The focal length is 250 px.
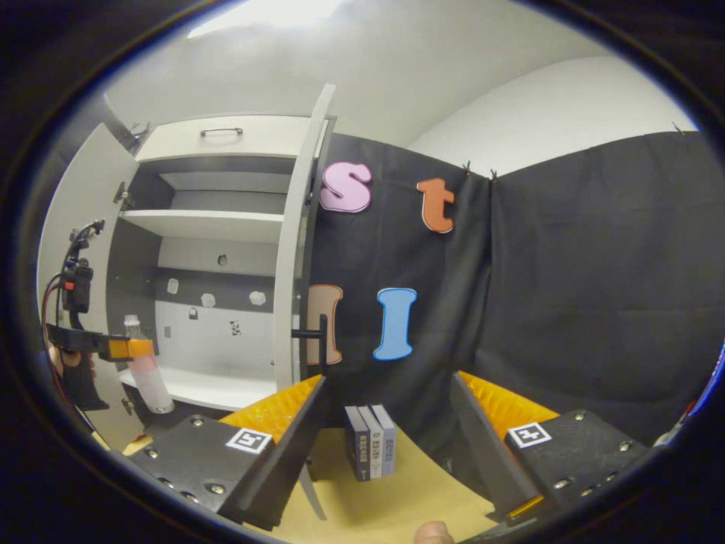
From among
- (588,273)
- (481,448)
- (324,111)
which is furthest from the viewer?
(588,273)

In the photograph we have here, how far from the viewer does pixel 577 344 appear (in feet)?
1.65

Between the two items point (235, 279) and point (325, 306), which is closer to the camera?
point (235, 279)

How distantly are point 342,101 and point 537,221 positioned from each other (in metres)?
1.60

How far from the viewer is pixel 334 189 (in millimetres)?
838

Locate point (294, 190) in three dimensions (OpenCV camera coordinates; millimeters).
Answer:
(-71, -94, 228)

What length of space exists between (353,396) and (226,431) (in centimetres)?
89.0

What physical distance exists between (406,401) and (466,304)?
52.5 centimetres

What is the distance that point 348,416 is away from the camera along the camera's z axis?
0.55 m

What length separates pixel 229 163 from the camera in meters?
0.47

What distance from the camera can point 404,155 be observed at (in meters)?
0.94

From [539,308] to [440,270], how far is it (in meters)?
0.42

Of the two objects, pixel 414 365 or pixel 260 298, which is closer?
pixel 260 298

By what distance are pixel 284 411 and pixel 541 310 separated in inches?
34.27

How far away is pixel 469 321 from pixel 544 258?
1.383 feet

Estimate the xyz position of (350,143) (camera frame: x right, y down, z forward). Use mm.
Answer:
(-65, -615, 889)

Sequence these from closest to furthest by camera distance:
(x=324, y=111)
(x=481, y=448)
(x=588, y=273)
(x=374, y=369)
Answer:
(x=481, y=448) < (x=324, y=111) < (x=588, y=273) < (x=374, y=369)

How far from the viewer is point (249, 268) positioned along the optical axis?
2.272 ft

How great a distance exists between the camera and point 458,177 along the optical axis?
0.98 metres

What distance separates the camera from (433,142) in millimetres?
1564

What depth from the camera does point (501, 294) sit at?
839mm

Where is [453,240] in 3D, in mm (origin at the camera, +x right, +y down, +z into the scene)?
(370, -148, 931)

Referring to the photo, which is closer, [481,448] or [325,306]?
[481,448]
